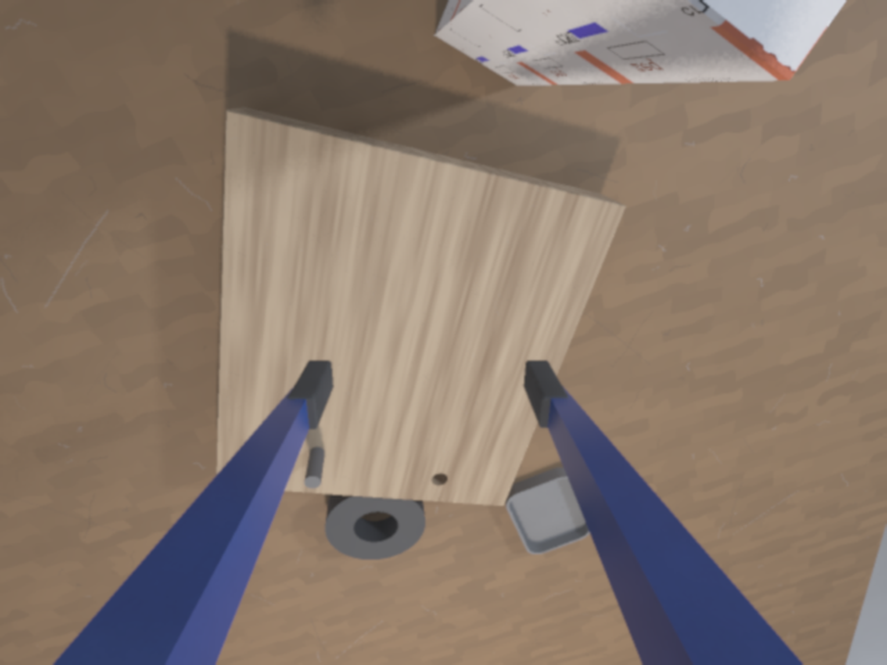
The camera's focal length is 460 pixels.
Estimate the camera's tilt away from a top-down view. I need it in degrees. 29 deg.
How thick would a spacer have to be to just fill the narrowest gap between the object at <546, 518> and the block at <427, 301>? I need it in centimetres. 1.9 cm.
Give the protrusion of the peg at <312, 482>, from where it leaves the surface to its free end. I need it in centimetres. 2.4 cm.
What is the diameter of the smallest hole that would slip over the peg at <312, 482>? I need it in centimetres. 0.9 cm.
